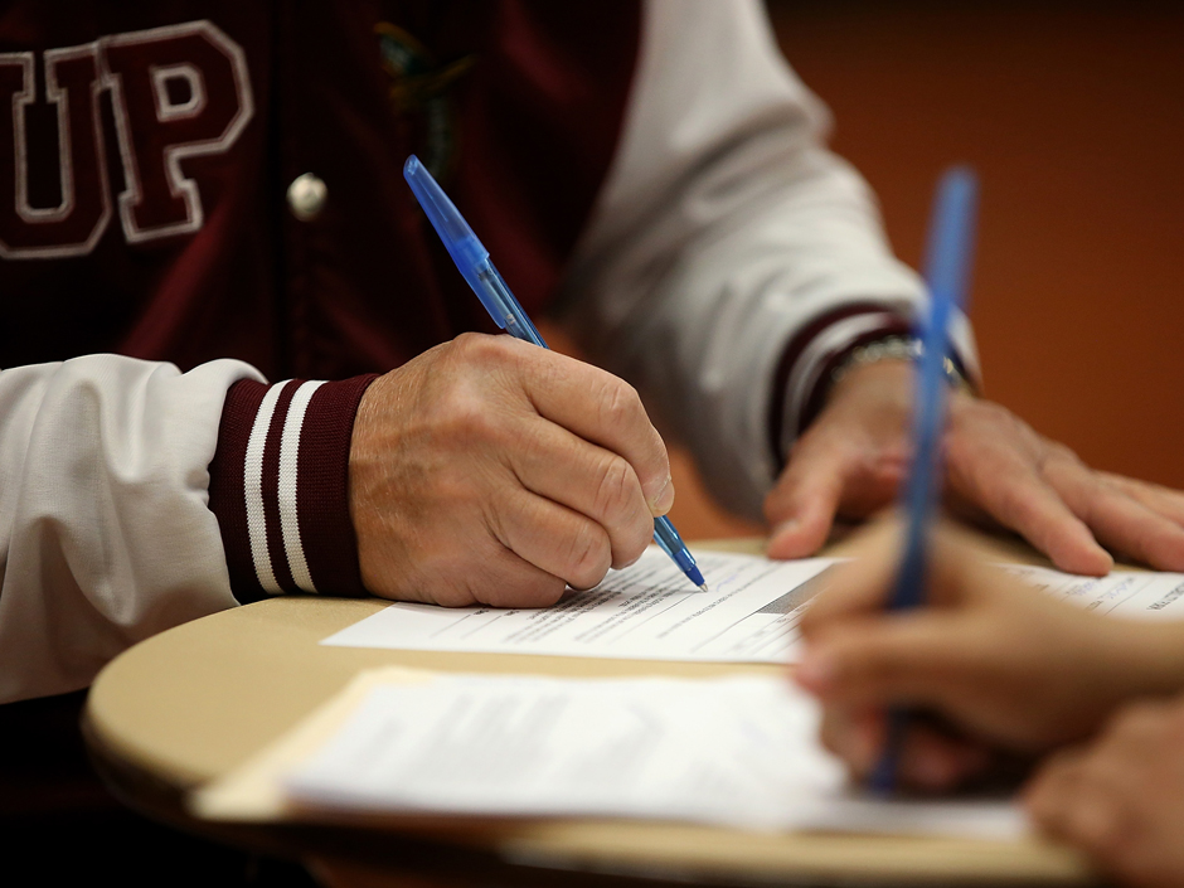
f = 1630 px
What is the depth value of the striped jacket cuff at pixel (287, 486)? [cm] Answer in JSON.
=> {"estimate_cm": 54.8}
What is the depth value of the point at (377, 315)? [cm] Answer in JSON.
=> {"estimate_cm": 77.5}
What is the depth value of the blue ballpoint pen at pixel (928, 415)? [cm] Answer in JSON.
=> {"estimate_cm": 32.8}
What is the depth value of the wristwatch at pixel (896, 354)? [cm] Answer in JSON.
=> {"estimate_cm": 74.7}
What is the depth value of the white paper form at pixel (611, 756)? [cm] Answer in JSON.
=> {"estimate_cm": 37.1}
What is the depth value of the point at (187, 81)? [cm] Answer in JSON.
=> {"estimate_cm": 70.2}
